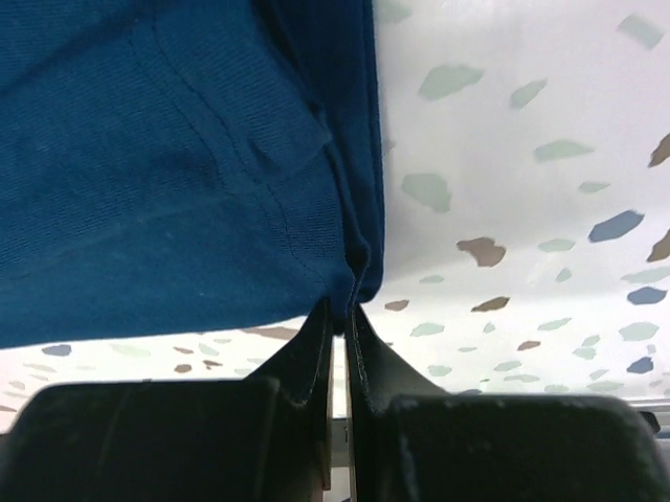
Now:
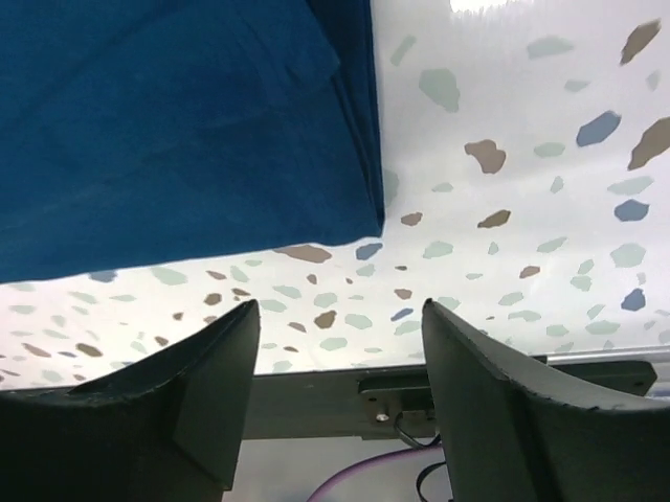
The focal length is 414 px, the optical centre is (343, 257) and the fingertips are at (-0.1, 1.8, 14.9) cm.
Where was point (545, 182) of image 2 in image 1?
[551, 273]
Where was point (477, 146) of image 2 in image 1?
[472, 243]
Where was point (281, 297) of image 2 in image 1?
[256, 367]
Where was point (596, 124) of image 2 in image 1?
[613, 222]
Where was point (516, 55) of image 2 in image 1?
[521, 159]
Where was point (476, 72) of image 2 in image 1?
[472, 175]
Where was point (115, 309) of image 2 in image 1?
[75, 376]
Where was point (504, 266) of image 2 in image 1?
[500, 341]
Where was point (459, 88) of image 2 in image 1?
[450, 191]
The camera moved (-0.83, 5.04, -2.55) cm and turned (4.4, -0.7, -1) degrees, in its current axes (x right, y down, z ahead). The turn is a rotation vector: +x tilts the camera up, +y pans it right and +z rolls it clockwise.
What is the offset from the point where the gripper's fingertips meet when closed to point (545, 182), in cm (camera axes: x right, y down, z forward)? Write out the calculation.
In image 1: (551, 273)
Lens distortion: small
Without the rotation = (551, 273) rotated by (-4.4, 0.7, 1) degrees = (558, 309)
Disparity in y = 309 - 182 = 127 px
Pixels from centre = 309 - 257 = 52 px
Depth = (focal length * move down - pixels from centre * move ahead) / disparity = (414 * 5.04 - 52 * (-2.55)) / 127 = (2086.56 - (-132.6)) / 127 = 2219.16 / 127 = 17.5 cm
Right of the camera ~ 8.7 cm
Down from the camera ~ -3.2 cm
From the fingertips = (right, down, depth) - fingertips = (8.7, -3.2, 17.5) - (-0.1, 1.8, 14.9) = (8.8, -5.0, 2.6) cm
Would the fingertips close on that exact spot? no
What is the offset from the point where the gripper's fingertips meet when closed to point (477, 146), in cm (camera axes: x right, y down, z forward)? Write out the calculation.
In image 1: (472, 243)
Lens distortion: small
Without the rotation = (472, 243) rotated by (-4.4, 0.7, 1) degrees = (478, 277)
Disparity in y = 277 - 146 = 131 px
Pixels from centre = 277 - 257 = 20 px
Depth = (focal length * move down - pixels from centre * move ahead) / disparity = (414 * 5.04 - 20 * (-2.55)) / 131 = (2086.56 - (-51)) / 131 = 2137.56 / 131 = 16.3 cm
Right of the camera = (x - centre x) * depth / focal length = (477 - 343) * 16.3 / 414 = 5.3 cm
Down from the camera = (y - centre y) * depth / focal length = (146 - 257) * 16.3 / 414 = -4.4 cm
From the fingertips = (right, down, depth) - fingertips = (5.3, -4.4, 16.3) - (-0.1, 1.8, 14.9) = (5.4, -6.2, 1.4) cm
Would the fingertips close on that exact spot? no
